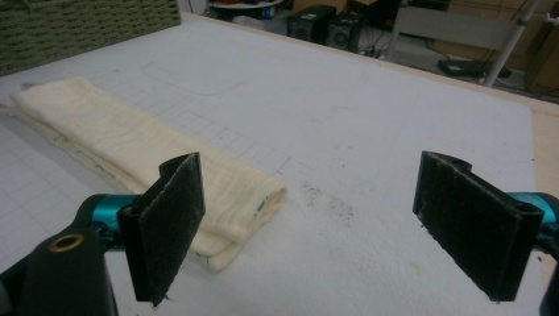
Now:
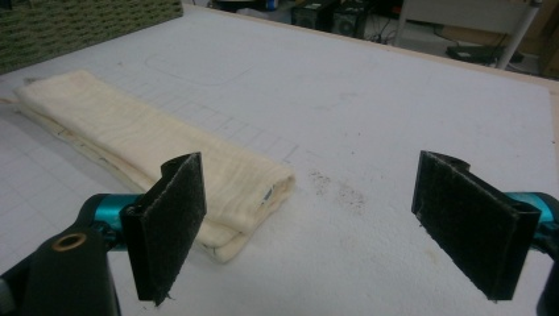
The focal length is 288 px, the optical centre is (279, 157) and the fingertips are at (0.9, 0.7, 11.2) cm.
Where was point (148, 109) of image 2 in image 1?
[144, 118]
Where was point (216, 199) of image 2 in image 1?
[210, 209]
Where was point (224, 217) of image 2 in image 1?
[218, 227]
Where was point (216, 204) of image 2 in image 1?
[210, 214]
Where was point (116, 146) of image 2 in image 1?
[112, 154]
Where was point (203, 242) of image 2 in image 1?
[197, 252]
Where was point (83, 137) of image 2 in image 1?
[80, 144]
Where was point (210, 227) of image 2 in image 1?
[204, 237]
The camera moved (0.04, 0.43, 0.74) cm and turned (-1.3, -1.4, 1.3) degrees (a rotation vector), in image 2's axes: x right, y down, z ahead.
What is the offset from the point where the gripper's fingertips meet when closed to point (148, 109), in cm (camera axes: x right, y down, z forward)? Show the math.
Same point in image 1: (144, 118)
Lens distortion: small
Corrected for the turn = (144, 118) rotated by (1.3, 1.4, -1.3) degrees = (151, 115)
Disparity in y = 115 - 109 = 6 px, too small to triangulate
Depth ≈ 27.2 cm
Right of the camera = (x - centre x) * depth / focal length = (148 - 279) * 27.2 / 288 = -12.4 cm
Down from the camera = (y - centre y) * depth / focal length = (109 - 157) * 27.2 / 288 = -4.5 cm
From the fingertips = (right, down, depth) - fingertips = (-12.4, -4.5, 27.2) - (0.9, 0.7, 11.2) = (-13.3, -5.2, 16.0) cm
Would the fingertips close on that exact spot? no
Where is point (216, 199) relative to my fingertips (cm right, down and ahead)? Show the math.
Same point in image 1: (210, 209)
Lens distortion: small
Corrected for the turn = (210, 209) rotated by (1.3, 1.4, -1.3) degrees = (219, 203)
Disparity in y = 203 - 199 = 4 px, too small to triangulate
Depth ≈ 19.3 cm
Right of the camera = (x - centre x) * depth / focal length = (216 - 279) * 19.3 / 288 = -4.2 cm
Down from the camera = (y - centre y) * depth / focal length = (199 - 157) * 19.3 / 288 = 2.8 cm
From the fingertips = (right, down, depth) - fingertips = (-4.2, 2.8, 19.3) - (0.9, 0.7, 11.2) = (-5.1, 2.1, 8.1) cm
Would the fingertips close on that exact spot? no
